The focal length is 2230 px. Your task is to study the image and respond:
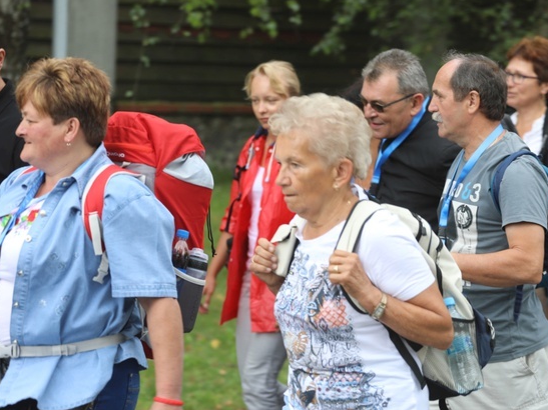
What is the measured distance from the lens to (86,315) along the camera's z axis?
6378mm

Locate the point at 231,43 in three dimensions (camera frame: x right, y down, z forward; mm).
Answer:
(-558, -2147, 29607)

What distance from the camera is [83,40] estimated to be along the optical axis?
12449mm

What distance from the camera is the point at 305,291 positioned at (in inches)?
248

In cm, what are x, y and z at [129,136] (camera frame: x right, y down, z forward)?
(-46, -22, 717)

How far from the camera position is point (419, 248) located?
6.22 m

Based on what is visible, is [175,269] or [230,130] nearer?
[175,269]

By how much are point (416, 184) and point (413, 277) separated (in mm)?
2899

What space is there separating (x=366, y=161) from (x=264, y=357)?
4.04 m

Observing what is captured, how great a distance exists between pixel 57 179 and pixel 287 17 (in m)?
23.2

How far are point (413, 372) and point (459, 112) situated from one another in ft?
5.00

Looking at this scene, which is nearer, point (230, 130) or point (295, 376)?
point (295, 376)

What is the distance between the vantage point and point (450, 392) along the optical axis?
6549 millimetres

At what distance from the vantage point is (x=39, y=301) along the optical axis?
6328mm

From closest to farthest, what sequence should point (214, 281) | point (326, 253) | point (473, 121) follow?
1. point (326, 253)
2. point (473, 121)
3. point (214, 281)

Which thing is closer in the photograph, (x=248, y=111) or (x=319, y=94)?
(x=319, y=94)

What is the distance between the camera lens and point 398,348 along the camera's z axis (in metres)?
6.30

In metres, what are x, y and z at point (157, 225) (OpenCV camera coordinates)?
(-0.33, 0.06, 6.39)

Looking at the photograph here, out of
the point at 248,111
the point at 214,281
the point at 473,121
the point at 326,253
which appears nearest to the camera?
the point at 326,253

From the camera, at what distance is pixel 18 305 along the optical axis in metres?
6.33

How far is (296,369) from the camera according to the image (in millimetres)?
6533

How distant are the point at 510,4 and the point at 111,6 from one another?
983cm

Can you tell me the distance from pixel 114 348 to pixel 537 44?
598cm
